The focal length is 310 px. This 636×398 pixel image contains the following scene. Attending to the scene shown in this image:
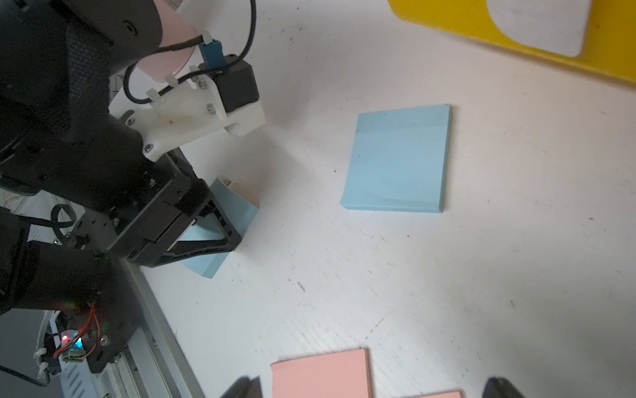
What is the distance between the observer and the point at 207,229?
29.3 centimetres

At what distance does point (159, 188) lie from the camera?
8.85 inches

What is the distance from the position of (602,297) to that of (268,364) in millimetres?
223

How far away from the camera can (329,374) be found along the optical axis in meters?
0.207

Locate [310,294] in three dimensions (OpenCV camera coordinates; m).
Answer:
(-0.004, 0.069, 0.240)

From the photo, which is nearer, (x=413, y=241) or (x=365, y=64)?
(x=413, y=241)

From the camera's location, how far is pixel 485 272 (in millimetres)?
178

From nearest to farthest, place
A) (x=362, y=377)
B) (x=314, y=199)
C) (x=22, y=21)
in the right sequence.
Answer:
(x=22, y=21)
(x=362, y=377)
(x=314, y=199)

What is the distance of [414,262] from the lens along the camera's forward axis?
204 mm

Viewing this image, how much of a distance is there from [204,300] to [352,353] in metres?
0.157

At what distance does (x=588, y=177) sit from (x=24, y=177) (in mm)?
323

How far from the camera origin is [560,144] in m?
0.179

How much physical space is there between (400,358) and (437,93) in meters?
0.185

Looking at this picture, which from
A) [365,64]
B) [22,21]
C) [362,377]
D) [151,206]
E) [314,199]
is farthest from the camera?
[365,64]

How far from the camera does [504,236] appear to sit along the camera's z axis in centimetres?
17.9

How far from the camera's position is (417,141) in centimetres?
22.8

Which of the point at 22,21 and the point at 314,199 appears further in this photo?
the point at 314,199

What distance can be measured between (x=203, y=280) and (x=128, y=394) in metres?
0.119

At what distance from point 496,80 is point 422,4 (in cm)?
8.1

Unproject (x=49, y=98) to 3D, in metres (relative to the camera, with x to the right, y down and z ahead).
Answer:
(-0.129, -0.045, 0.176)

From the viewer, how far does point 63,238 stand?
42.4 cm

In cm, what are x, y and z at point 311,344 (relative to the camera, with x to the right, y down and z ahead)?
(-0.3, 10.0, 22.6)

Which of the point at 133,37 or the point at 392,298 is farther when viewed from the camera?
the point at 392,298
